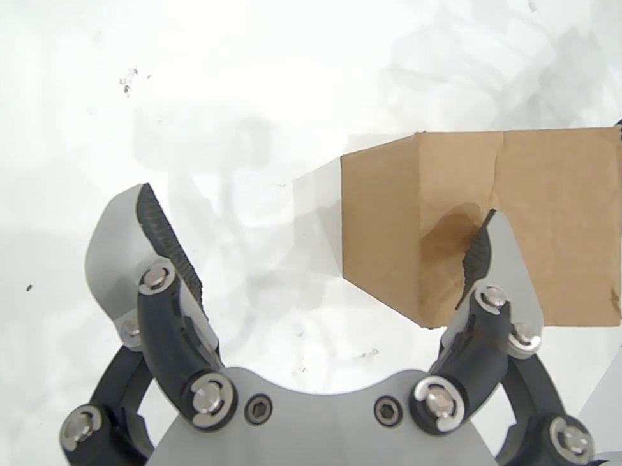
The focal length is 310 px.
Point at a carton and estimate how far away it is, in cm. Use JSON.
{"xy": [523, 211], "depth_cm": 12.0}
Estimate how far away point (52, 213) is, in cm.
14.6
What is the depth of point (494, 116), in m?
0.245
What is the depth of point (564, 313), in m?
0.121
